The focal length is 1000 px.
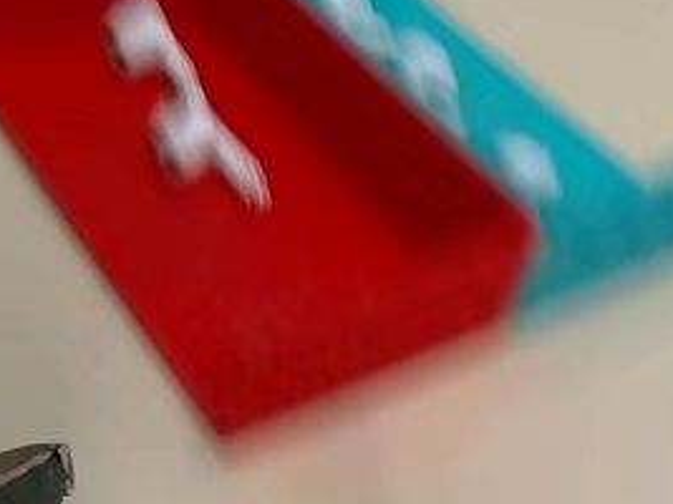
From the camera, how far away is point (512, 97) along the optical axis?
32.4cm

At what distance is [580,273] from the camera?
25.1cm

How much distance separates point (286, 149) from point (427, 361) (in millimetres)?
84

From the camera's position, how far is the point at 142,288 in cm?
23.9

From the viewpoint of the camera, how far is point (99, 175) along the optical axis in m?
0.268

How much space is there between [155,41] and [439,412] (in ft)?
0.469

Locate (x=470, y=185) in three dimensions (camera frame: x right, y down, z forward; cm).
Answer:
(3.2, -1.6, 24.2)

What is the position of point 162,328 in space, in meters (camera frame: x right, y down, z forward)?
(-0.040, 0.018, 0.229)

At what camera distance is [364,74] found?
0.883 ft

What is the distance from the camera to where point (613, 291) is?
26.4 centimetres

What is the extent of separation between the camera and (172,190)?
268 mm

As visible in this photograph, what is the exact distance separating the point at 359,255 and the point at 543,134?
8.7cm

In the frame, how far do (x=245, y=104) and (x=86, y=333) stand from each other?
9.8cm

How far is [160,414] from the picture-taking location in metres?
0.214

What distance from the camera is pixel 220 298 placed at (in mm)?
239

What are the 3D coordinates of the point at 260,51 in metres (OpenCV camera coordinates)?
(-0.022, -0.058, 0.301)
